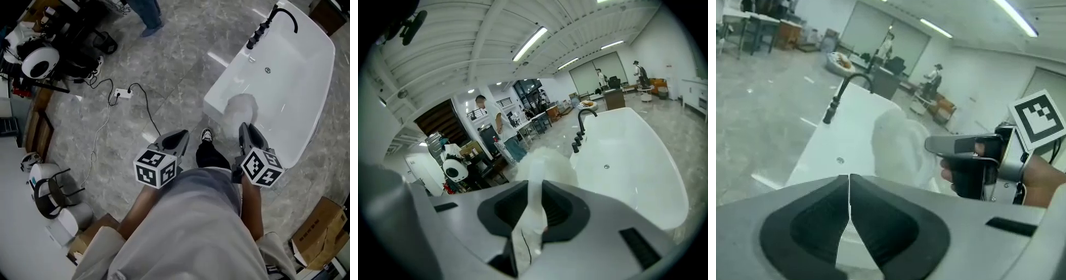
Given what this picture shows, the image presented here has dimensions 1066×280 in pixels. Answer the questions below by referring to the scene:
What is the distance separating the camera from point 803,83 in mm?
2151

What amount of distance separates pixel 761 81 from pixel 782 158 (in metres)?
1.371

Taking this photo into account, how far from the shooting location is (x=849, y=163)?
0.689 meters

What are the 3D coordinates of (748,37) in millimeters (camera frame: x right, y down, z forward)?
(-2673, -1901, 1689)

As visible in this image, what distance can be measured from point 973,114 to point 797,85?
436.0 centimetres

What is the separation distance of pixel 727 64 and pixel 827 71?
2.245 m

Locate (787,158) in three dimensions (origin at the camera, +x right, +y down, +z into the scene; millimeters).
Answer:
(-812, 192, 1083)

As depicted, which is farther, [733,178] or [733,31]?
[733,31]

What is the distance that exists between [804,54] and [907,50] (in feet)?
11.492

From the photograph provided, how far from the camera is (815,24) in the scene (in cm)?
386.2

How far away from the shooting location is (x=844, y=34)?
4264 millimetres

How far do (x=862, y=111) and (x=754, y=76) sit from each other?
1.771m

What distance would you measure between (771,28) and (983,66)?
19.241 ft

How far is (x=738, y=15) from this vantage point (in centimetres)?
101.6

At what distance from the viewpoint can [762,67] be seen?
174.6 centimetres

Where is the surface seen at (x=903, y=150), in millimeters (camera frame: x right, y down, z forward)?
(22, 19, 281)

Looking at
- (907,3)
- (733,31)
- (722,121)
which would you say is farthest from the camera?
(907,3)

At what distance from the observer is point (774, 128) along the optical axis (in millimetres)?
1189

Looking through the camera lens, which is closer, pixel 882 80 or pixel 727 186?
pixel 727 186

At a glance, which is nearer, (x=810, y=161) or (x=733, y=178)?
(x=810, y=161)

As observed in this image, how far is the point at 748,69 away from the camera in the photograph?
148.1cm

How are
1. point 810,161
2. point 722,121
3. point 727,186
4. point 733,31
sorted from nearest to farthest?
point 810,161 → point 727,186 → point 722,121 → point 733,31

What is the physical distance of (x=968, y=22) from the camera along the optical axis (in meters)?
3.501
